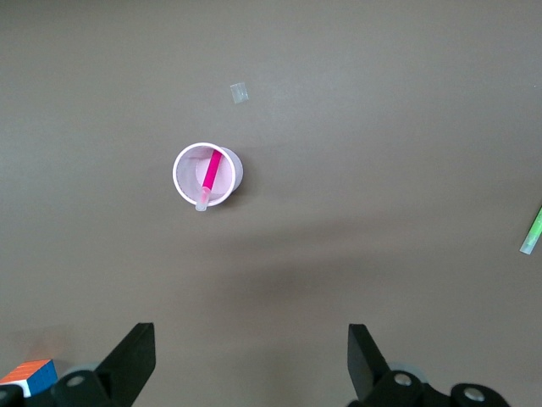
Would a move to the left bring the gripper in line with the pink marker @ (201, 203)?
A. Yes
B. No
A. Yes

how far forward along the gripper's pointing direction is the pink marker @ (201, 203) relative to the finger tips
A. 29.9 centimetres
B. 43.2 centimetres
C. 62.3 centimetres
A. 29.9 centimetres

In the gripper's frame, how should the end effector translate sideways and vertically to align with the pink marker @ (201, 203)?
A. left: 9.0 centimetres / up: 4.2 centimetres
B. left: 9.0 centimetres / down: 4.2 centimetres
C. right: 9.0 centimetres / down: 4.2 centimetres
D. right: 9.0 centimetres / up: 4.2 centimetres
A. left: 9.0 centimetres / up: 4.2 centimetres

